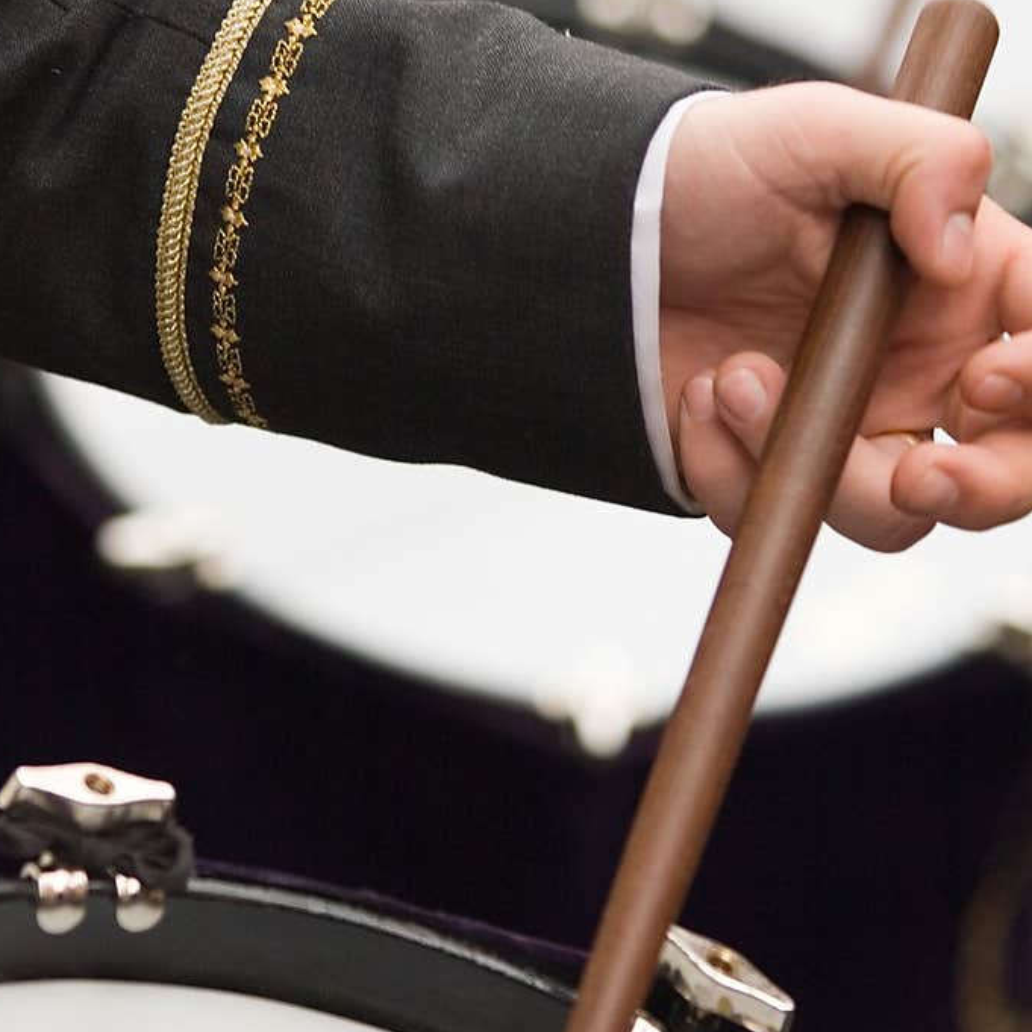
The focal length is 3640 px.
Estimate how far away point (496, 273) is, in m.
0.90
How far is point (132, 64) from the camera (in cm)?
91.5
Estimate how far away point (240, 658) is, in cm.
114.4
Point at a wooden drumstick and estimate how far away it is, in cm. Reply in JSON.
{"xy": [738, 632], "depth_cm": 82.6}
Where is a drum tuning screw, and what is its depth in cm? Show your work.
Pixel: (725, 985)
Edges: (666, 946), (790, 1026)
Span in pixels = √((790 − 666)² + (1026 − 946)²) = 148 px
True span ≈ 3.4 cm
Distance from the camera = focal length × true span / span in pixels = 3640 × 3.4 / 148 = 83.6 cm
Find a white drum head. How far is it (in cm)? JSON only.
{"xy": [543, 570], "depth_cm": 119.2}
